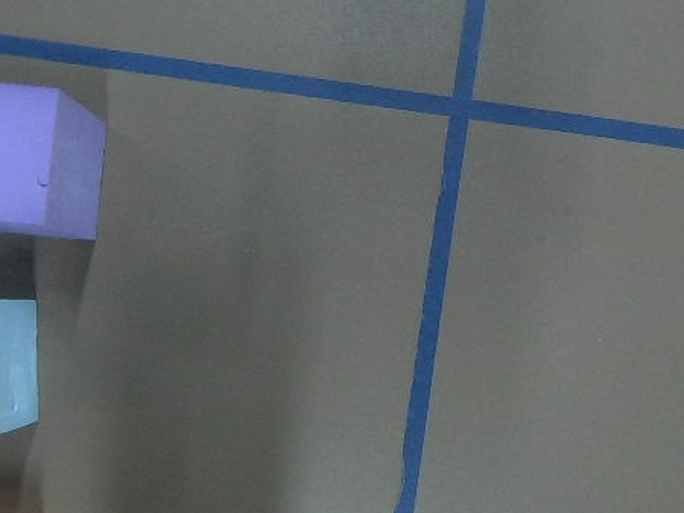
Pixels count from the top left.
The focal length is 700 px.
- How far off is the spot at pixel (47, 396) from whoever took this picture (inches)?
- 14.1 in, roughly.
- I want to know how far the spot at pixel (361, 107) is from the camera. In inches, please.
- About 14.5 in from the camera.
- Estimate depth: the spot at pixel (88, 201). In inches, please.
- The camera is 13.8 in from the spot at pixel (88, 201).
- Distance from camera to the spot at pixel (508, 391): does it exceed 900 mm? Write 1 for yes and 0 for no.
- 0
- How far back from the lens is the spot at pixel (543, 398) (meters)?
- Maybe 0.355 m.
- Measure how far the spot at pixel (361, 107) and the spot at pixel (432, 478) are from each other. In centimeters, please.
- 19.4 cm or so.
